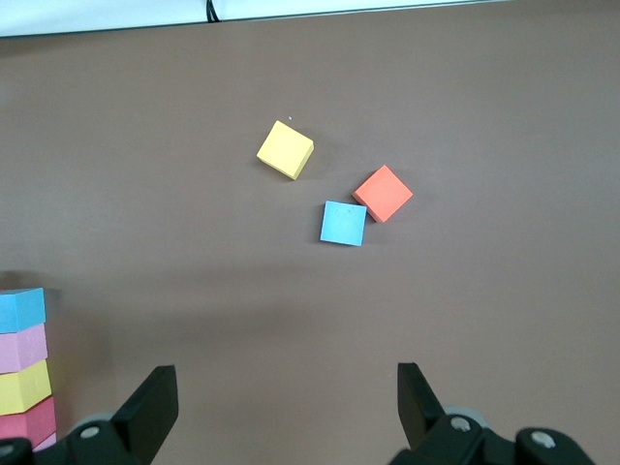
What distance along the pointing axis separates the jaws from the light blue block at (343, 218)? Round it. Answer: 39 centimetres
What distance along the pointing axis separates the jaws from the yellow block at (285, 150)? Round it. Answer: 40 centimetres
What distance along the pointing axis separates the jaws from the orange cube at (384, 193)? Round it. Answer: 39 centimetres
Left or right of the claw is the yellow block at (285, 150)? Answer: left
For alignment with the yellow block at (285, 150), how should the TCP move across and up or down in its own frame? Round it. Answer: left by 2 centimetres, up by 14 centimetres
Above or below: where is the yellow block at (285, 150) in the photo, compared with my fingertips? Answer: above
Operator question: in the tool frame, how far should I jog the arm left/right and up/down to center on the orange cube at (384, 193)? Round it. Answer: right by 12 centimetres, up by 7 centimetres
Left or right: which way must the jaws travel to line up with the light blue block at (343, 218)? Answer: right
